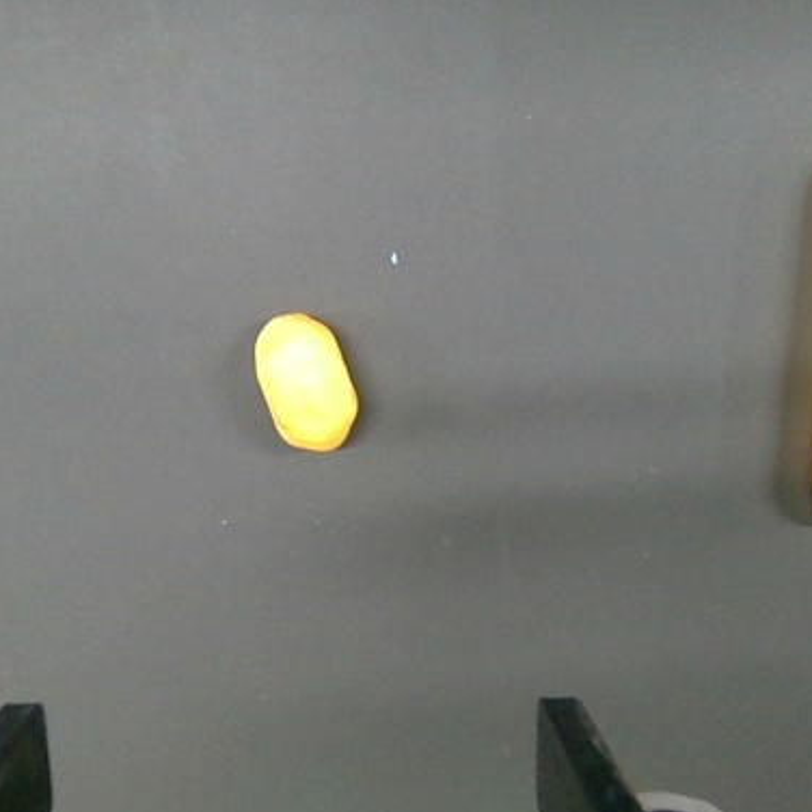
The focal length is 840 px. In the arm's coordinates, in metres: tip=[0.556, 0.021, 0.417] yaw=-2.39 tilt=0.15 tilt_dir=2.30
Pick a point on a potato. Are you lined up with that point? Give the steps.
Potato: pixel (305, 383)
Where the gripper would land: (333, 397)
Error right in the picture ~ -0.017 m
Error up in the picture ~ 0.009 m
Picture right, in the arm's axes = (cos(yaw), sin(yaw)) = (cos(-2.39), sin(-2.39)) = (-0.731, -0.683)
Picture up, in the arm's axes = (-sin(yaw), cos(yaw)) = (0.683, -0.731)
Move = error right * picture right + error up * picture up = -0.017 * (-0.731, -0.683) + 0.009 * (0.683, -0.731) = (0.019, 0.005) m
Goal = tip + move = (0.556, 0.021) + (0.019, 0.005) = (0.575, 0.026) m
Distance to move = sqrt(0.019**2 + 0.005**2) = 0.01965 m
Lined up (within 0.02 m)? 0.01965 < 0.02, so yes
